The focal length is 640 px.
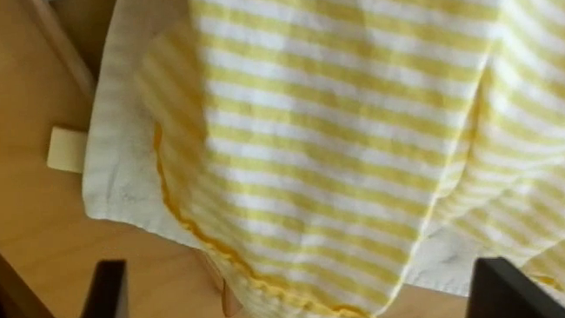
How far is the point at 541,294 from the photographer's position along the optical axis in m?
0.142

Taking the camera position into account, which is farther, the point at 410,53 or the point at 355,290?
the point at 355,290

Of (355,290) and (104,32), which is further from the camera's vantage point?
(104,32)

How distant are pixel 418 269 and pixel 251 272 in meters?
0.137

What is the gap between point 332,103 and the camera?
0.617 feet

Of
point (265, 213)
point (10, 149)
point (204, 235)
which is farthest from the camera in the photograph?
point (10, 149)

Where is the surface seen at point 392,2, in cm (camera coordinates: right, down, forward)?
(2.8, -4.1, 17.8)

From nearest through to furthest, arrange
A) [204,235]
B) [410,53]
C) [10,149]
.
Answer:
[410,53], [204,235], [10,149]

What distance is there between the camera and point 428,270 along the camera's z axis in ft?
1.106

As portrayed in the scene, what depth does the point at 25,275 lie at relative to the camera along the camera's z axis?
0.293 m

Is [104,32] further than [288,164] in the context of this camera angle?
Yes

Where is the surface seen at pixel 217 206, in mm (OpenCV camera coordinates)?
(-21, 15, 205)

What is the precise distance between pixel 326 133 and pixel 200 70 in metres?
0.041

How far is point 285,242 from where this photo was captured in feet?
0.686

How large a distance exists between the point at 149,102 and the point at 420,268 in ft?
0.603

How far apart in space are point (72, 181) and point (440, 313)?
0.215 meters

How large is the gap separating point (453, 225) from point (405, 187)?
92 millimetres

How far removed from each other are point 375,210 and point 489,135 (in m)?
0.043

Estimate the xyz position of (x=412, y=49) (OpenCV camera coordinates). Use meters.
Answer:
(0.034, -0.029, 0.181)

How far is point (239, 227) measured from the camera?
0.676ft

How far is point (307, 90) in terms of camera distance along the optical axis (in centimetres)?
18.7

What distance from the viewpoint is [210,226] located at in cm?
21.7

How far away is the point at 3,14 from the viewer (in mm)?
238
